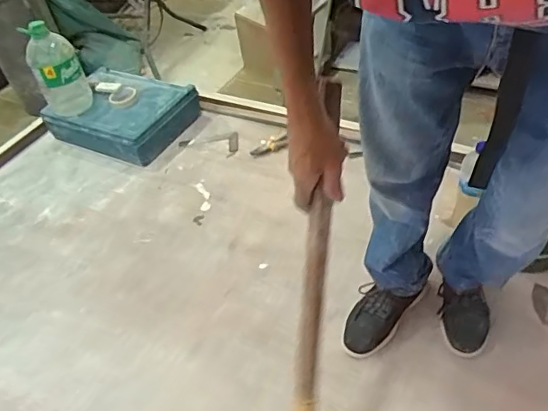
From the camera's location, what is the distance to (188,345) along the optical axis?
1.186 metres

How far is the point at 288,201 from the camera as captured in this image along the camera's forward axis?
1.432 meters

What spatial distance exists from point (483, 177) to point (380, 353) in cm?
61.4

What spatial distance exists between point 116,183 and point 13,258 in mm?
373

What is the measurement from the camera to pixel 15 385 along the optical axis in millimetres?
1142

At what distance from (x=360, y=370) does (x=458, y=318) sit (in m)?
0.244

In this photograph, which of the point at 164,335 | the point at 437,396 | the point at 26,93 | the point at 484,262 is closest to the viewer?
the point at 484,262

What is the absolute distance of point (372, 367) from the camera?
42.91 inches

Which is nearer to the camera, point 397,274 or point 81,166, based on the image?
point 397,274

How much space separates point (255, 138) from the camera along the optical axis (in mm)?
1717

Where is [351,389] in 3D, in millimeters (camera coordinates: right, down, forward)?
(164, 389, 1061)

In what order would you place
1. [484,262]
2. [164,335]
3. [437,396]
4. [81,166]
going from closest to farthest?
[484,262] → [437,396] → [164,335] → [81,166]

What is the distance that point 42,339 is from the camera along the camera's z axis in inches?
48.56

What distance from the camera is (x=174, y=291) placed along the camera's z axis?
131.7 cm

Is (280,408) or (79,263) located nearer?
(280,408)

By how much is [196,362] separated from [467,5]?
1028mm

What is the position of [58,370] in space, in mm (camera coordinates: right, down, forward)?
(-500, 383, 1163)

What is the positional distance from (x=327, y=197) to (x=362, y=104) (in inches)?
8.14

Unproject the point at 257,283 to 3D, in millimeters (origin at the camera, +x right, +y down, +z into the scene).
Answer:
(-43, 201, 1286)

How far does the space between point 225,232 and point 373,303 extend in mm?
503

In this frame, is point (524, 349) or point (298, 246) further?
point (298, 246)

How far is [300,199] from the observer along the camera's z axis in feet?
2.051

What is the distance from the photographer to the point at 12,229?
1.535 meters
